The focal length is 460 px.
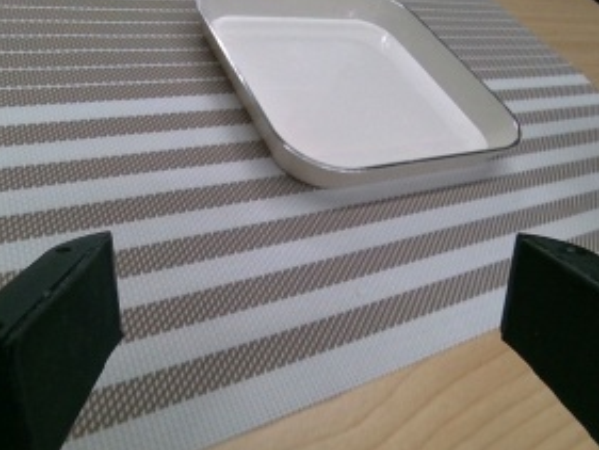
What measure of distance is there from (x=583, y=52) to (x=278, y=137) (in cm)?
36.3

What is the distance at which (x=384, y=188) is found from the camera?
0.223 m

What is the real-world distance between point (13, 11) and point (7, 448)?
233 millimetres

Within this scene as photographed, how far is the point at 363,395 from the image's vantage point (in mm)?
153

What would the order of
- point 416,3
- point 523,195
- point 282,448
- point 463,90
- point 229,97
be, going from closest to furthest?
point 282,448, point 229,97, point 523,195, point 463,90, point 416,3

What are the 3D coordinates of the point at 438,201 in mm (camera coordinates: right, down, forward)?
(67, -11, 231)

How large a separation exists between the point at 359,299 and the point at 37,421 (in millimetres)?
128

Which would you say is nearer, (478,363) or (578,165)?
(478,363)

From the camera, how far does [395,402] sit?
15.6 centimetres

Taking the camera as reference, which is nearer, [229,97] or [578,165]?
[229,97]

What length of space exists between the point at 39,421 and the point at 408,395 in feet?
0.406

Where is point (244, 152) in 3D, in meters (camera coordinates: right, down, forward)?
(-0.025, -0.033, 0.207)

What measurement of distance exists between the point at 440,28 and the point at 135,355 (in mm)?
333

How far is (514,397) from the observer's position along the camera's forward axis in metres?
0.173

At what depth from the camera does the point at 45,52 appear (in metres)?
0.209

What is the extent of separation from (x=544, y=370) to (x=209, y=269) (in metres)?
0.109

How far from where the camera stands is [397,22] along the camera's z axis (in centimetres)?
31.1

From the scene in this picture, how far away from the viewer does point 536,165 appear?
28.5 centimetres

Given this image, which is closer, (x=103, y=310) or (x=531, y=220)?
(x=103, y=310)

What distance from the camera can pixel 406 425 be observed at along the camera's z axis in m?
0.152

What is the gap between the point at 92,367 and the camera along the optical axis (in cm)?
8.3

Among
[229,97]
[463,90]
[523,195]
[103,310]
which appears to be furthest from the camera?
[463,90]

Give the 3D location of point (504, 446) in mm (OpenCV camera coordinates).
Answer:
(69, 75, 159)
